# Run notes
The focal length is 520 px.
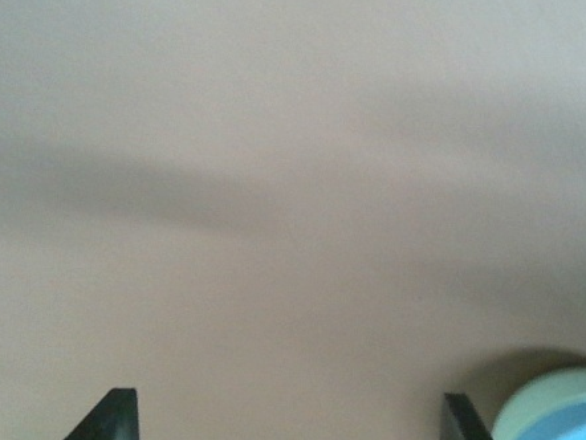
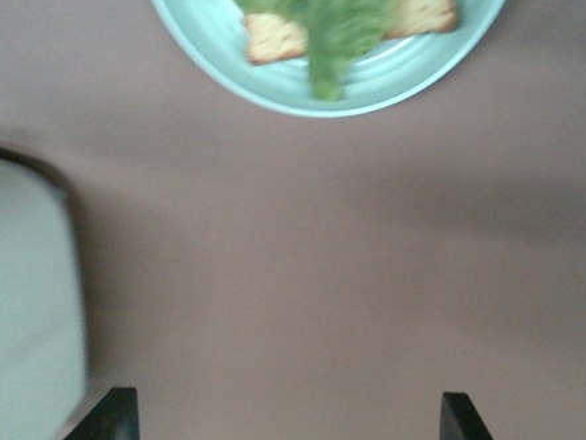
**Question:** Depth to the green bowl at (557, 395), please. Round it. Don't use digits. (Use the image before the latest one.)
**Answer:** twelve inches

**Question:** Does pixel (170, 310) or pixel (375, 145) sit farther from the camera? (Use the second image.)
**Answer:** pixel (170, 310)

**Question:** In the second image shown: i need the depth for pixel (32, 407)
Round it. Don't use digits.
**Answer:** fifteen inches

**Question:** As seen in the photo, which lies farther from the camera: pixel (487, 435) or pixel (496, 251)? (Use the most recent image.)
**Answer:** pixel (496, 251)

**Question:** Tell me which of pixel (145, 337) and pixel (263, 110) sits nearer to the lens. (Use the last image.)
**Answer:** pixel (263, 110)

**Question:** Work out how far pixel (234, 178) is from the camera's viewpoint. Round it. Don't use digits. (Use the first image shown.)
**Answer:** thirteen inches

